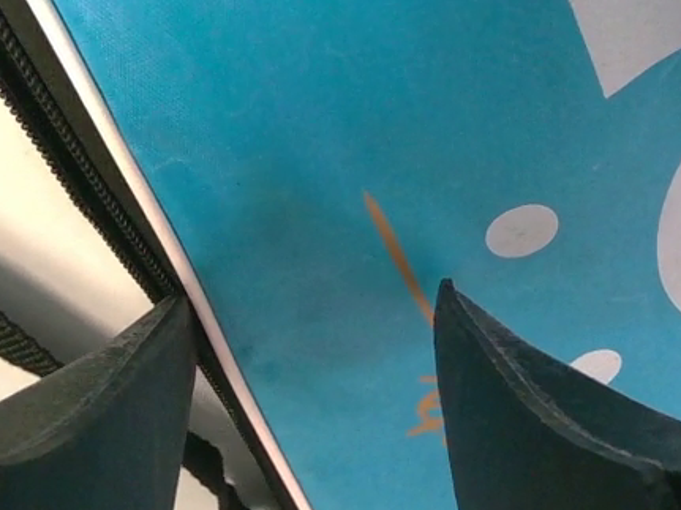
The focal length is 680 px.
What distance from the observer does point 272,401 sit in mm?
160

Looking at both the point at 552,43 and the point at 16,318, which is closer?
the point at 552,43

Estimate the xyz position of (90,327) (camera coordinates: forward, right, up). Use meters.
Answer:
(0.148, -0.055, -0.016)

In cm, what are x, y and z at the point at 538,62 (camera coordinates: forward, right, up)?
(12.1, 3.5, 3.4)

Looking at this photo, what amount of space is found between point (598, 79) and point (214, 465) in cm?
13.2

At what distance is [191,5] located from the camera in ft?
0.340

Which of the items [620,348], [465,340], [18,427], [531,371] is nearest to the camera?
[18,427]

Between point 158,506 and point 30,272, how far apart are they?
5.5 centimetres

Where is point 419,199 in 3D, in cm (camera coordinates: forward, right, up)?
(13.4, 1.5, 1.1)

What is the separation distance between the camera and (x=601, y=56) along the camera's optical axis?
122mm

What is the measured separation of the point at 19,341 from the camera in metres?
0.146

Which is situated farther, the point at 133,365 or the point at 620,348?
the point at 620,348

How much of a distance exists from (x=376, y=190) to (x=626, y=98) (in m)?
0.050

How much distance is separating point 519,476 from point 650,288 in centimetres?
9.0

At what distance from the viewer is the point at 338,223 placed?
13.4cm

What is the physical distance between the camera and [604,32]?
0.119m

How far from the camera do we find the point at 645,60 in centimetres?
12.5

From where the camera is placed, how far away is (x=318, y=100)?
0.117 metres

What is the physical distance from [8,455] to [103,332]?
0.291ft

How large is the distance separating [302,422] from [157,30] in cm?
9.9

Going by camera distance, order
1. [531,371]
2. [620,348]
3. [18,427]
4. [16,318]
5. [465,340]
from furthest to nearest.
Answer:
[620,348] → [16,318] → [465,340] → [531,371] → [18,427]

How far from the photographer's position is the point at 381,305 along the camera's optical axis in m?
0.149

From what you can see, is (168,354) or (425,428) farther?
(425,428)
